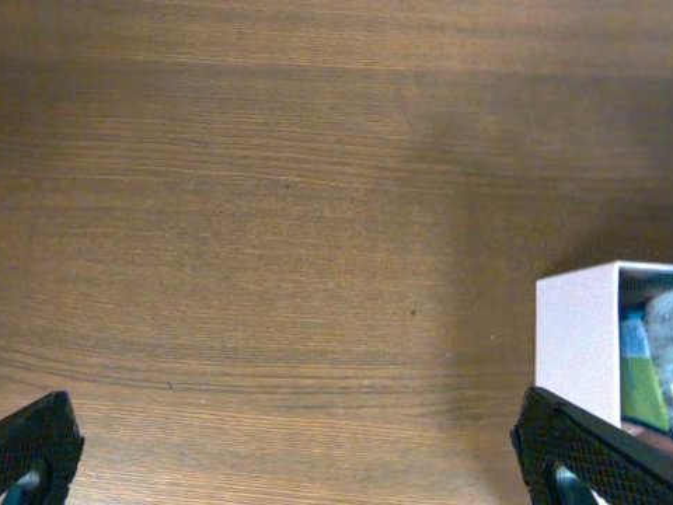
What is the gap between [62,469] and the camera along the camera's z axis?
86 millimetres

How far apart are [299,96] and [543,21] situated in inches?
8.56

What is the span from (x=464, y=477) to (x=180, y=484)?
204mm

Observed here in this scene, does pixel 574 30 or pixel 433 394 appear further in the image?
pixel 574 30

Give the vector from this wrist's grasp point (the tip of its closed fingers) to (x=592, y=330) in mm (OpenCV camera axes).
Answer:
(157, 12, 182)

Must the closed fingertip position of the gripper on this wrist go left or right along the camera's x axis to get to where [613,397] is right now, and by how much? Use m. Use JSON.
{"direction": "right", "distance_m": 0.154}

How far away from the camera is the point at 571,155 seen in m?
0.376

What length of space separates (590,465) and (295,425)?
0.917 ft

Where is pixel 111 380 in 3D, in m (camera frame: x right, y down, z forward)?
(-0.170, 0.097, 0.330)

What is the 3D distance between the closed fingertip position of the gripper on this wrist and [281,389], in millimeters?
251

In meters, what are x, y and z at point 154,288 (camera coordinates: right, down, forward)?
(-0.141, 0.028, 0.344)

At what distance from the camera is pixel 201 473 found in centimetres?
32.1

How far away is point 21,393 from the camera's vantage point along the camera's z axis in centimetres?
32.6

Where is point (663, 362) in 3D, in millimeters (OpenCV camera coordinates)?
(167, 56, 244)

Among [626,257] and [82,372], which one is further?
[626,257]

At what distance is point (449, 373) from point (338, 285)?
0.104 meters

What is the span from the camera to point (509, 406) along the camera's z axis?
33.8cm

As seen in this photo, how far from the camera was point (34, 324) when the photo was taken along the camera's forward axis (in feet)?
1.100

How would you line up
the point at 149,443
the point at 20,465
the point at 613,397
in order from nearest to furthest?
the point at 20,465 < the point at 613,397 < the point at 149,443

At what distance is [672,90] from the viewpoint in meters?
0.389

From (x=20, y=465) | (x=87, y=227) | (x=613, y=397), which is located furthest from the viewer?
(x=87, y=227)

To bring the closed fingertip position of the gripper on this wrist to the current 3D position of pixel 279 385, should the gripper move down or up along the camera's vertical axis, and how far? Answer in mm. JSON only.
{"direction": "down", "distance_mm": 64}

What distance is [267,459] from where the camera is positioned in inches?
12.78

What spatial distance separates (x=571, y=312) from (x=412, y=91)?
0.682 feet

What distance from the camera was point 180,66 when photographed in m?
0.380

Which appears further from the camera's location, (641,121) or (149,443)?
(641,121)

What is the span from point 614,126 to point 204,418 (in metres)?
0.395
